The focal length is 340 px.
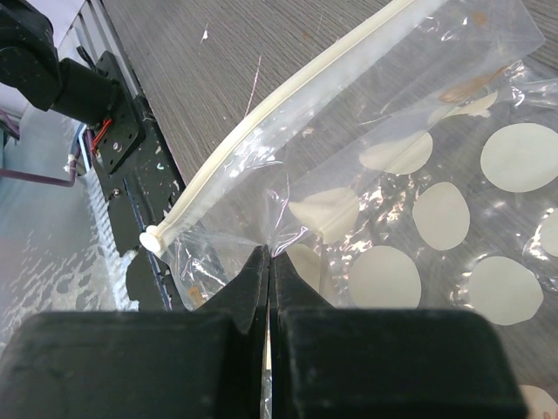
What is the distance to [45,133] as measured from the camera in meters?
0.565

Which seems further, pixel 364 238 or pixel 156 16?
pixel 156 16

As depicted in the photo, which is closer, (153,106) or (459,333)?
(459,333)

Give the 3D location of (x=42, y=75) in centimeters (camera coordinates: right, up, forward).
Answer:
(-23.2, 13.8, 33.8)

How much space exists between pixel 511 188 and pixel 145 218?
0.980 feet

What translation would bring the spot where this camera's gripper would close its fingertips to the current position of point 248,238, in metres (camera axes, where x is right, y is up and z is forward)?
(-0.017, -0.001, 0.102)

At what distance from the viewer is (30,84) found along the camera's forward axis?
0.338 metres

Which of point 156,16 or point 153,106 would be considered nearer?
point 153,106

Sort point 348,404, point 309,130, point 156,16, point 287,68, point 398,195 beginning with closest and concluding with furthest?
point 348,404, point 398,195, point 309,130, point 287,68, point 156,16

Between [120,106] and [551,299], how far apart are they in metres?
0.429

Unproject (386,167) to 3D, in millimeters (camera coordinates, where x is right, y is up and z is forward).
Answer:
(66, 27, 200)

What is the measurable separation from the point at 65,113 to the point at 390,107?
36.2 centimetres

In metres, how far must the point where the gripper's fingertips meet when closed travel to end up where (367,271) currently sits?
0.072

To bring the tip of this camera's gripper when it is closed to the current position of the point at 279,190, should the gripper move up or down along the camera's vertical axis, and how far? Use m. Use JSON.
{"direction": "up", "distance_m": 0.034}

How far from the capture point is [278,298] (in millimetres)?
89

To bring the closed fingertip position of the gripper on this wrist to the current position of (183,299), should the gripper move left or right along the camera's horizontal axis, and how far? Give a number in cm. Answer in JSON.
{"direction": "left", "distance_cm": 7.2}

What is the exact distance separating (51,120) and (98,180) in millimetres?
244

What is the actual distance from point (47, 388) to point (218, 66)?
1.094ft

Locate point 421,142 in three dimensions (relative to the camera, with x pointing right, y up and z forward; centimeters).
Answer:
(8.2, 4.0, 19.1)

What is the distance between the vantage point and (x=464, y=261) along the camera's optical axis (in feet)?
0.542

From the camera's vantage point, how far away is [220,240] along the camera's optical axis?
0.267 metres

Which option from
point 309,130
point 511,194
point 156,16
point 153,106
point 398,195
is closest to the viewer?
point 511,194

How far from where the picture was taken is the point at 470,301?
16.0 cm

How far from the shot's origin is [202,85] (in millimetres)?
332

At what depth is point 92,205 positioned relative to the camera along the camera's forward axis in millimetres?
408

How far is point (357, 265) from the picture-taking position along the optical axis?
7.78 inches

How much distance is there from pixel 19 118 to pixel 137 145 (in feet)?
1.524
